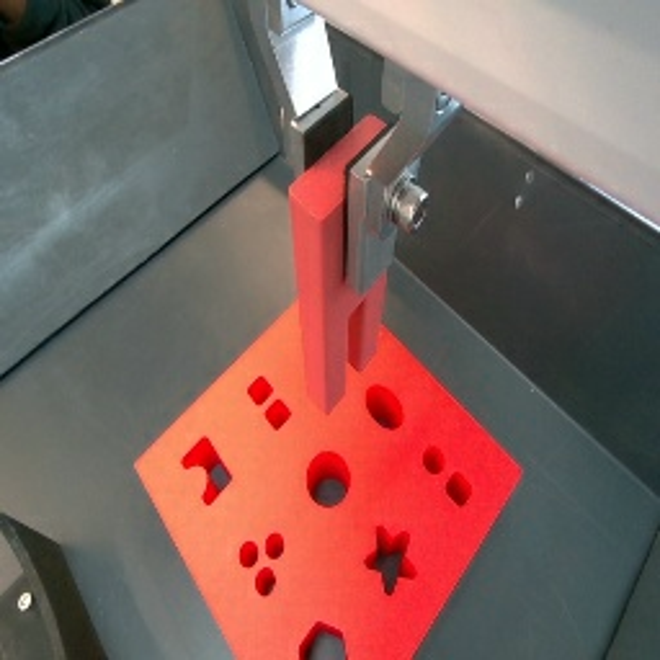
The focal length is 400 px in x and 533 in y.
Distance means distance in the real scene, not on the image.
[request] how far away is point [29, 357] from point [174, 238]
Spell it out.
[reply] One hundred ninety millimetres.
[request] how far away is point [55, 563] from point [243, 377]
Spell it out.
[reply] One hundred ninety-one millimetres.
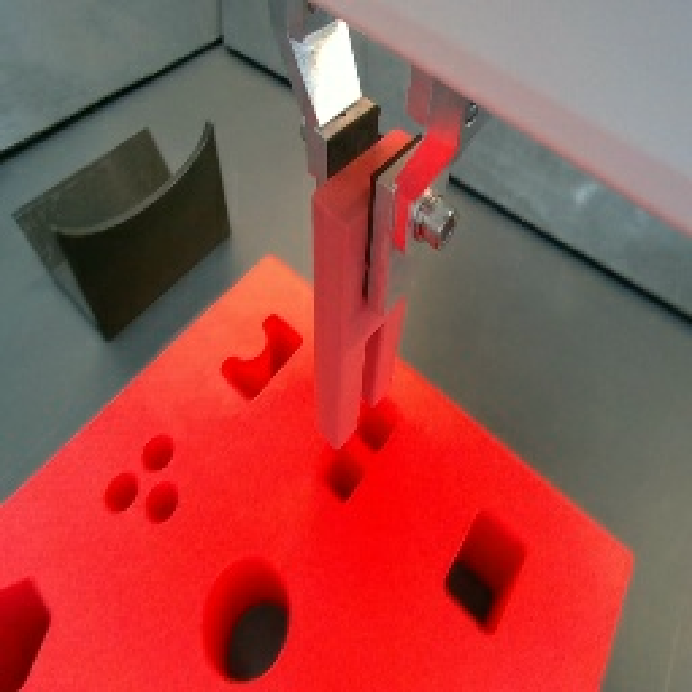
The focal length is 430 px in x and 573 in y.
[request] how far away is point [339, 633] from point [531, 477]
Spell it out.
[reply] One hundred four millimetres.
[request] how far away is point [109, 198] from point [177, 277]
Spell it out.
[reply] Eighty-four millimetres.
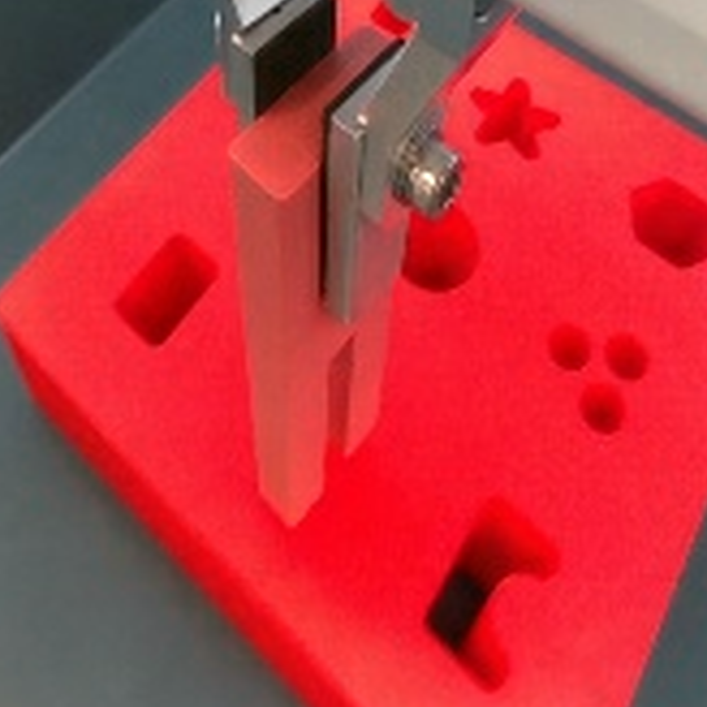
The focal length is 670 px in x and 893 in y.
[request] how far away is point [541, 394] from point [635, 247]
Spell it out.
[reply] Sixty-seven millimetres.
[request] how far away is point [536, 58] from point [653, 286]
Spell it out.
[reply] Ninety-nine millimetres.
